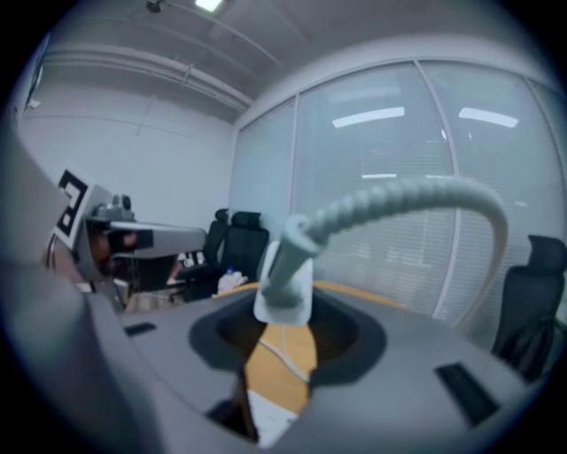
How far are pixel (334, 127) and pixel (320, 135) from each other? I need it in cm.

roughly 12.2 cm

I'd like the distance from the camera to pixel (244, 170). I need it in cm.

151.3 cm or so.

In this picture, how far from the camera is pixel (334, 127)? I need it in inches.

Maybe 32.0 in.

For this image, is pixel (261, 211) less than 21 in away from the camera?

No

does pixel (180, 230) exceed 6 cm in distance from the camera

Yes

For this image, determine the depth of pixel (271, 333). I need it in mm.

Somewhere near 365 mm.

